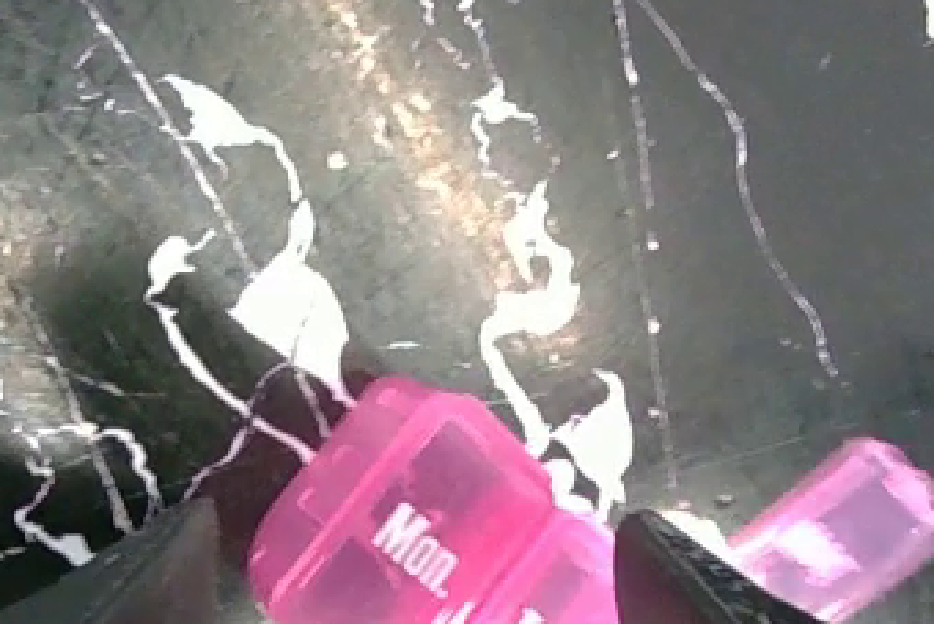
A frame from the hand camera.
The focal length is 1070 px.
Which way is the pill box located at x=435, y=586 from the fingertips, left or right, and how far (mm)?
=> 3 millimeters right
